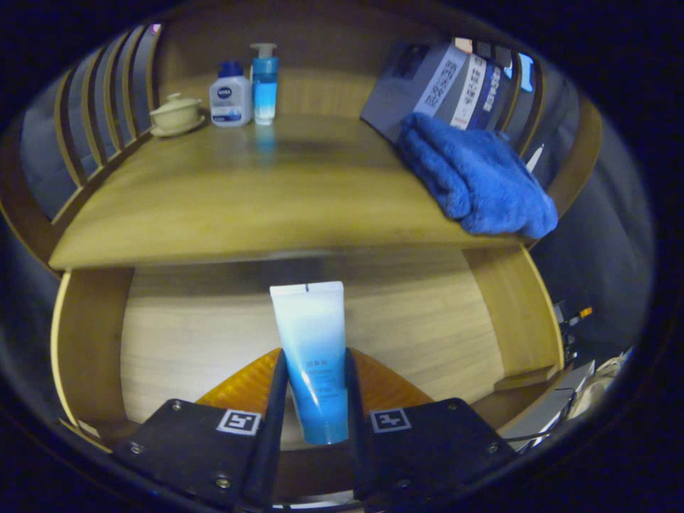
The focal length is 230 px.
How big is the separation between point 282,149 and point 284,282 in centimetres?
17.8

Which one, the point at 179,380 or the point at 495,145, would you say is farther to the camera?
the point at 495,145

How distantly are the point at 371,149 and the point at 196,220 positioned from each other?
9.17 inches

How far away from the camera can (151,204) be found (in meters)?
0.148

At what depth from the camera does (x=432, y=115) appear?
0.834ft

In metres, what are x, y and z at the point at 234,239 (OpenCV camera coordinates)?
(-0.071, -0.014, 0.143)

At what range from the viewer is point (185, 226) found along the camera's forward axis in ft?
0.462

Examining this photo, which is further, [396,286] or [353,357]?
[396,286]

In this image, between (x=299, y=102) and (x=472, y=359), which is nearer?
(x=472, y=359)

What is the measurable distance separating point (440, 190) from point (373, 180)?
67mm

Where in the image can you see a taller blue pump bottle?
[265, 83]

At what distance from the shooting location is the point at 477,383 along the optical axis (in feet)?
0.765

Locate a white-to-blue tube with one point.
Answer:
(313,356)

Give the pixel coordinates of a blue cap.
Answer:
(230, 70)

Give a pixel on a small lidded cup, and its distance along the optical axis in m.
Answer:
(176, 112), 0.204 m

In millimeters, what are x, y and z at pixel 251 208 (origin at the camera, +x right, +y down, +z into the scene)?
(-68, -43, 165)

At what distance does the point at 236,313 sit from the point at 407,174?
26.1 centimetres

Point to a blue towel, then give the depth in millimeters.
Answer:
(477, 178), 169 millimeters

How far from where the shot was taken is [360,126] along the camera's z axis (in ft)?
1.127

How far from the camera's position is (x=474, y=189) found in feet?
0.558

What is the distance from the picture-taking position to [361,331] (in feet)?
0.818

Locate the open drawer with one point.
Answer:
[92,342]

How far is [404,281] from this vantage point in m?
0.299
